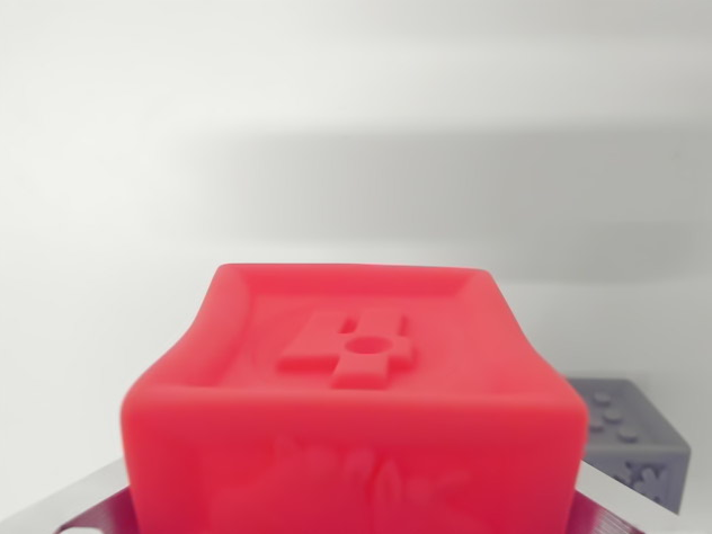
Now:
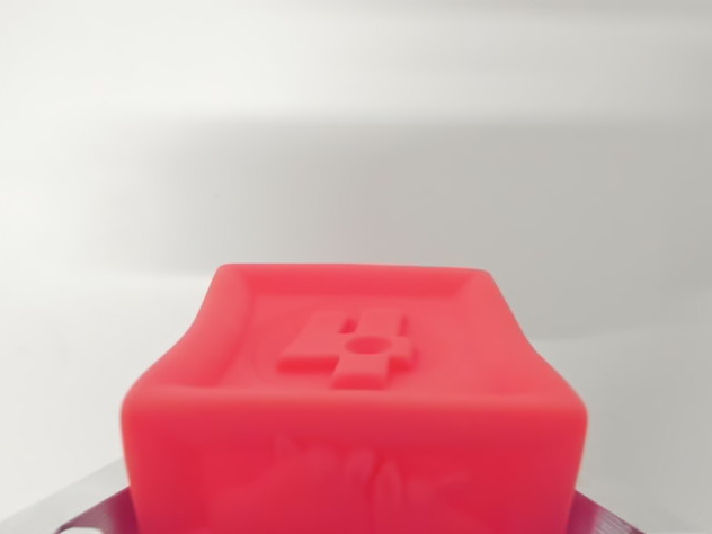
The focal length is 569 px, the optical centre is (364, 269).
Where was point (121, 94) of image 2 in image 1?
out of view
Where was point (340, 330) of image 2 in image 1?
moved
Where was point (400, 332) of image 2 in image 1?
moved
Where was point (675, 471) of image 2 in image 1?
[406, 188]
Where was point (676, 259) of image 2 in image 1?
out of view
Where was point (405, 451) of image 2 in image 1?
moved
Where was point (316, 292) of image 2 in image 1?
moved
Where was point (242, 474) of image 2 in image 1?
moved
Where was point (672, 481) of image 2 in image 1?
[404, 198]
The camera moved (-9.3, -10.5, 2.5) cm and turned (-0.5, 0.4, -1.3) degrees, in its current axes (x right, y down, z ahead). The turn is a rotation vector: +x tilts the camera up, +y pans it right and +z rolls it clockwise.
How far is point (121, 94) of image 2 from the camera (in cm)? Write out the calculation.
Same point in image 1: out of view, so can't triangulate
Estimated depth ≈ 16.8 cm
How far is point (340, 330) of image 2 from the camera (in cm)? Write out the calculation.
Same point in image 1: it moved, so can't triangulate
Estimated depth ≈ 8.6 cm
